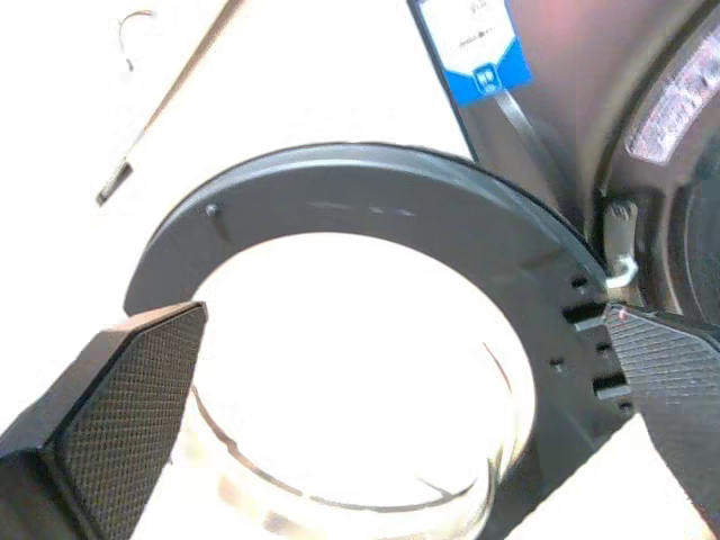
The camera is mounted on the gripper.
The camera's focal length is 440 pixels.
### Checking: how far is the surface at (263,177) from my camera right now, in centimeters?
28

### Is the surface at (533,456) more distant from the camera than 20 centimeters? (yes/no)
Yes.

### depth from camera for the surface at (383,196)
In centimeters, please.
27

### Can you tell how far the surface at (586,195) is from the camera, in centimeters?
30

